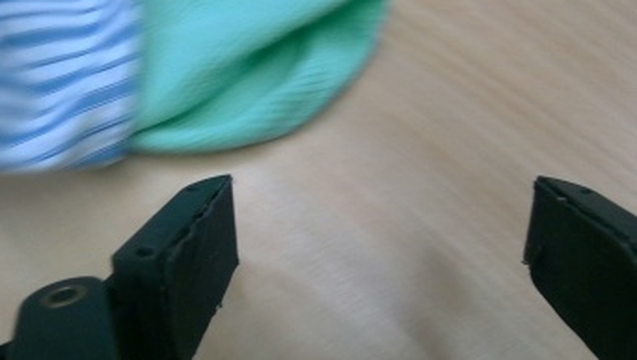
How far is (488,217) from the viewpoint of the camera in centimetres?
13.3

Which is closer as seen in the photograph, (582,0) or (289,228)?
(289,228)

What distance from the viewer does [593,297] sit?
71mm

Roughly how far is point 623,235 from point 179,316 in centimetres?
7.6

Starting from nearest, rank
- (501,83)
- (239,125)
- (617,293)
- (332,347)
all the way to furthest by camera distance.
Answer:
(617,293) → (332,347) → (239,125) → (501,83)

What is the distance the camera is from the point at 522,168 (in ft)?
0.464

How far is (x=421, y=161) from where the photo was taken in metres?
0.140

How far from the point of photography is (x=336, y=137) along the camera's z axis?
142 millimetres

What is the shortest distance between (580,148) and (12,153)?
0.190 meters

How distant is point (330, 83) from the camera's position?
0.473ft

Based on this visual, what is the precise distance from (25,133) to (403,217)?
11.8 centimetres

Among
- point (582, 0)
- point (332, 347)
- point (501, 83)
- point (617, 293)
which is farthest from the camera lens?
point (582, 0)

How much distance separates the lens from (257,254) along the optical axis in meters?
0.123

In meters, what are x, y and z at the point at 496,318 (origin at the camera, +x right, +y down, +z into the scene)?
(0.054, 0.042, 0.120)

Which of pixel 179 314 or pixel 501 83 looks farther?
pixel 501 83

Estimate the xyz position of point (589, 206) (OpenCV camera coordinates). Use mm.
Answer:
(53, 5, 75)

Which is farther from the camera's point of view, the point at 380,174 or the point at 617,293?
the point at 380,174

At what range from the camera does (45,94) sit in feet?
0.438

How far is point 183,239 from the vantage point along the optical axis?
0.071 m

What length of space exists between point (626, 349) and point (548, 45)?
144 mm

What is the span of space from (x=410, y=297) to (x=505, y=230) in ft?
0.134

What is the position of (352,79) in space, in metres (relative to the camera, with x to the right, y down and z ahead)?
(0.013, -0.038, 0.152)

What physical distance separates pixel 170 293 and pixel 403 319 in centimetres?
7.5
